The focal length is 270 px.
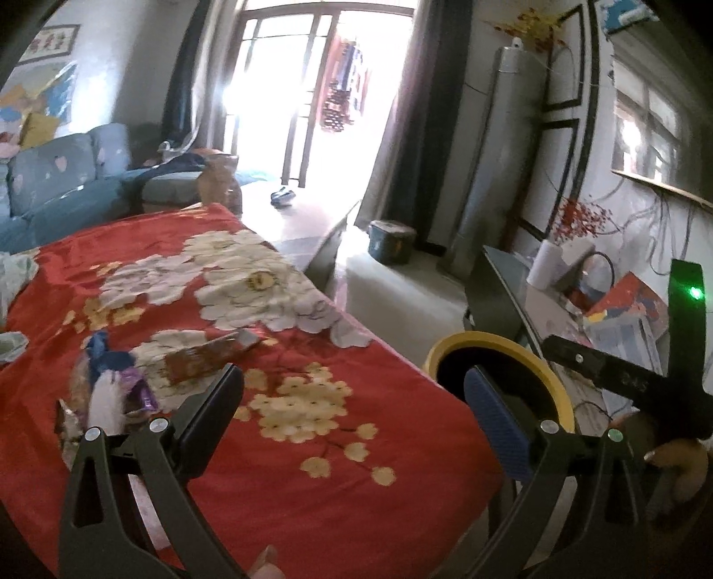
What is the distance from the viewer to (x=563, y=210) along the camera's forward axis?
2.865ft

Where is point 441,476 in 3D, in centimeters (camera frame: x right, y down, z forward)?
(6.5, 13.9, 16.5)

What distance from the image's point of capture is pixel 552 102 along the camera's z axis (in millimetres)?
1147

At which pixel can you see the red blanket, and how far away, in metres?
(312, 446), 0.178 metres

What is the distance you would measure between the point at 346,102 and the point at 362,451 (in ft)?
9.755

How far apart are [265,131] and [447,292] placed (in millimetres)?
2178

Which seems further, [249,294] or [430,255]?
[430,255]

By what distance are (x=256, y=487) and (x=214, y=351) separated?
0.408 feet

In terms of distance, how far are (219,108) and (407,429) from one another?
9.773ft

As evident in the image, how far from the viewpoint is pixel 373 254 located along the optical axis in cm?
194.5

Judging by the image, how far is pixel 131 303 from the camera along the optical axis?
0.249m

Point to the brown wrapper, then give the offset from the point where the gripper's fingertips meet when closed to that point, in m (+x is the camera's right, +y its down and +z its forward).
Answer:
[210,359], offset (-0.128, 0.024, 0.082)

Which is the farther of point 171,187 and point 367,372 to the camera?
point 171,187

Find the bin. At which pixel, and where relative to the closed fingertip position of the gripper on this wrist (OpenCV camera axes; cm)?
[499, 352], offset (26.3, 7.4, 30.9)

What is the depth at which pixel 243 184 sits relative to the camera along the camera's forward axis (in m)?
1.624

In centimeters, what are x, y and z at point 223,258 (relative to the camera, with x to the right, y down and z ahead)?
(-20.3, -5.3, 38.5)

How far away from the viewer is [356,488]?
0.500 ft

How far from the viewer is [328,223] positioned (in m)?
1.131

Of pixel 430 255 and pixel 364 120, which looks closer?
pixel 430 255

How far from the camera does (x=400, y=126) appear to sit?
5.524ft
